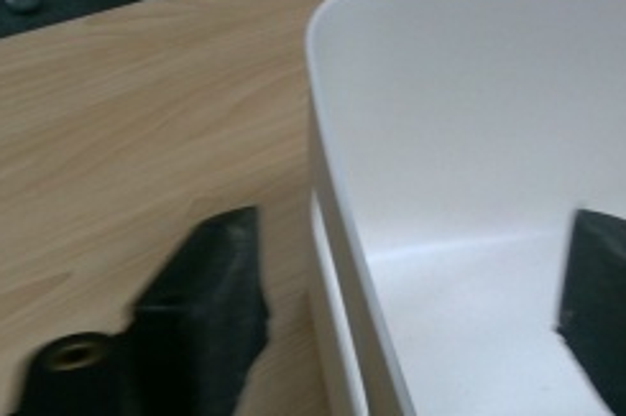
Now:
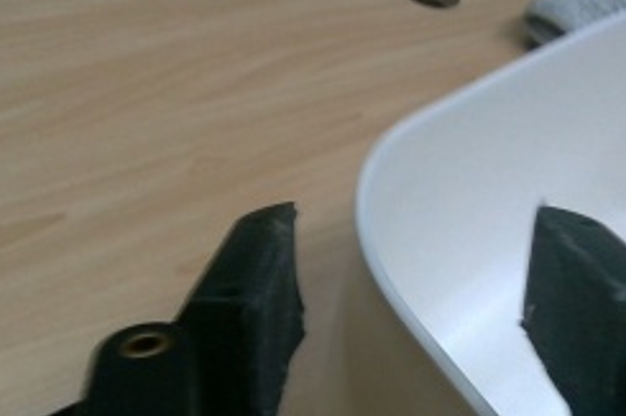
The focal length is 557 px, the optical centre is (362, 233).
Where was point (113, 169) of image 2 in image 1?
[113, 220]
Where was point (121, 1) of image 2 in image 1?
[104, 38]
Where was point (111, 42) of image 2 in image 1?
[98, 84]
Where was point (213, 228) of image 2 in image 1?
hidden
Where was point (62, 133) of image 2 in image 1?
[60, 188]
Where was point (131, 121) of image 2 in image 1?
[126, 167]
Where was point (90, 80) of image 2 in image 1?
[82, 127]
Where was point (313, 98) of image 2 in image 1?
[303, 123]
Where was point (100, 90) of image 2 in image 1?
[93, 137]
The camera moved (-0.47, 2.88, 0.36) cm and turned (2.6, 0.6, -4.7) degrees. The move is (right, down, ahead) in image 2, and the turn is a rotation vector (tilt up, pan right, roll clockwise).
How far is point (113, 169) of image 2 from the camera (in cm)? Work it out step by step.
Same point in image 1: (113, 220)
Lens distortion: small
With the camera's turn undone = (113, 220) rotated by (-2.6, -0.6, 4.7) degrees = (107, 225)
Disparity in y = 225 - 169 = 56 px
Pixels from centre = 225 - 233 = -8 px
Depth = (focal length × move down - pixels from centre × move ahead) / disparity = (557 × 2.88 - (-8) × 0.36) / 56 = (1604.16 - (-2.88)) / 56 = 1607.04 / 56 = 28.7 cm
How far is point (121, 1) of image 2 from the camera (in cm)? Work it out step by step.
Same point in image 1: (104, 38)
Lens distortion: small
With the camera's turn undone = (104, 38) rotated by (-2.6, -0.6, 4.7) degrees = (117, 45)
Disparity in y = 45 - 1 = 44 px
Pixels from centre = 45 - 233 = -188 px
Depth = (focal length × move down - pixels from centre × move ahead) / disparity = (557 × 2.88 - (-188) × 0.36) / 44 = (1604.16 - (-67.68)) / 44 = 1671.84 / 44 = 38.0 cm
